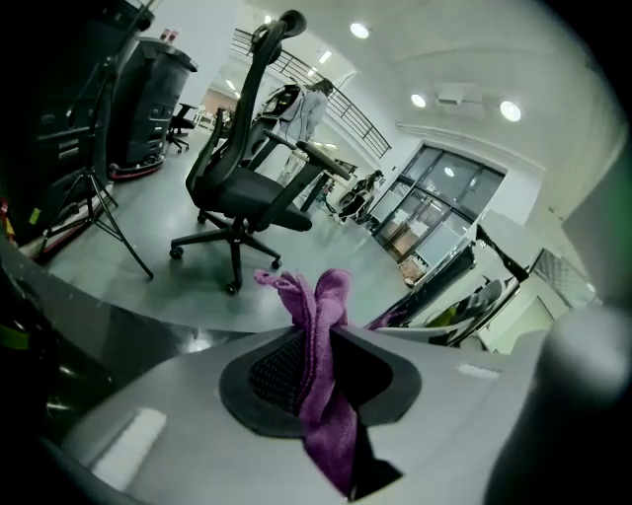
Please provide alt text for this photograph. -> A wide-angle view from a robot's wrist or gripper shows a purple cloth in the foreground of a bright indoor workspace.
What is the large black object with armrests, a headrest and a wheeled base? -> An office chair.
Does point (213, 285) or the purple cloth seen at (331, 295) sit farther from the camera? -> point (213, 285)
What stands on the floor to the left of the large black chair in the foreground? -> A black tripod stands on the floor to the left of the chair.
